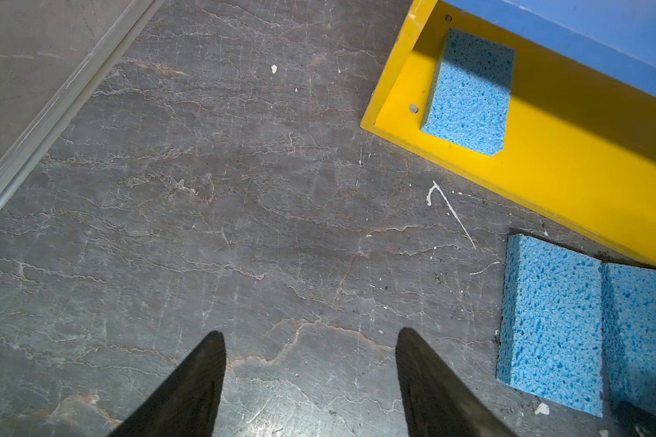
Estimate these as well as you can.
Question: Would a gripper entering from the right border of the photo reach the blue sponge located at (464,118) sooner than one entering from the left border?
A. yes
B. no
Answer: A. yes

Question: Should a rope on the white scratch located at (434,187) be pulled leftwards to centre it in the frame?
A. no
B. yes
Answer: B. yes

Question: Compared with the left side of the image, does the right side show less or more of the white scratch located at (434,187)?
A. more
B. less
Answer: A. more

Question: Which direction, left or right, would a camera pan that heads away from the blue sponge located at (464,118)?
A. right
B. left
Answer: B. left

